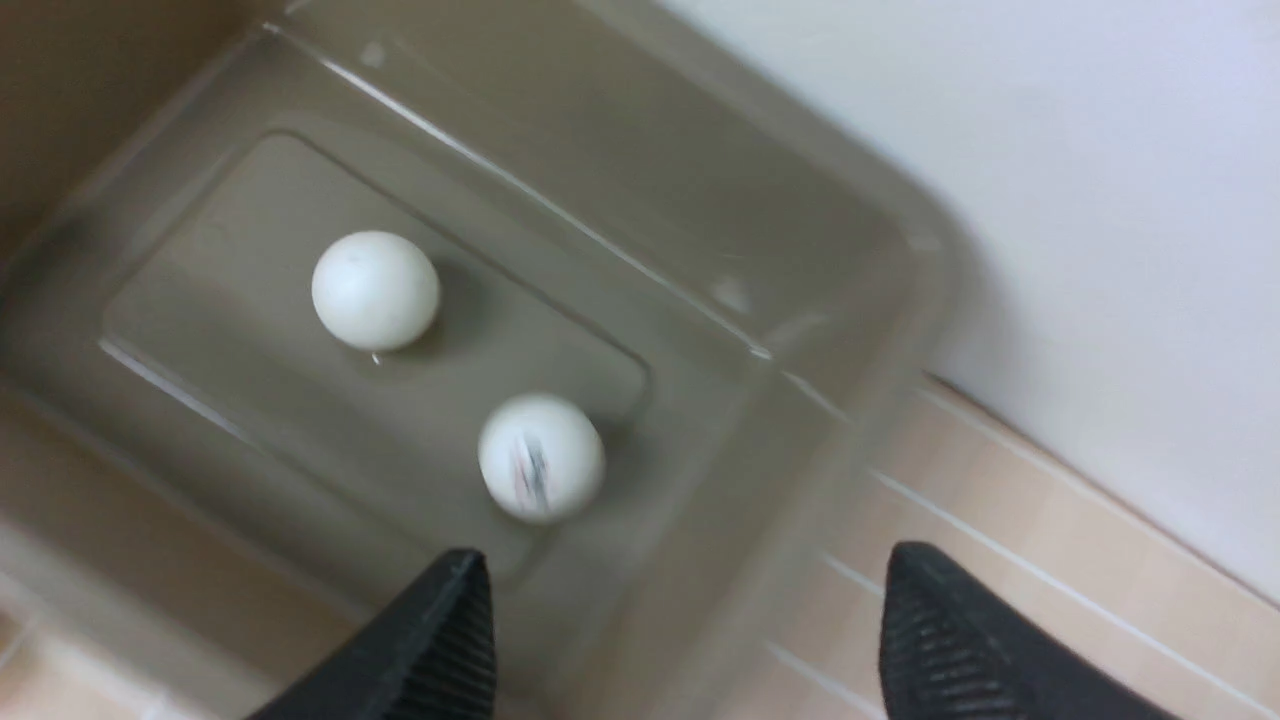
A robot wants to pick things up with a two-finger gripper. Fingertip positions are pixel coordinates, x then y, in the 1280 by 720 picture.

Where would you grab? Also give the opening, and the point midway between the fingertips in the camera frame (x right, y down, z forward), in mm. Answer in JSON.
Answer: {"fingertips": [[451, 437], [626, 493]], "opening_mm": 62, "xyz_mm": [-41, 30, 309]}

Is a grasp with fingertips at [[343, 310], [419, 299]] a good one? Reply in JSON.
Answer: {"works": false, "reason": "too_narrow"}

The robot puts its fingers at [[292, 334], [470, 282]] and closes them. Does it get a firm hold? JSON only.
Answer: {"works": true}

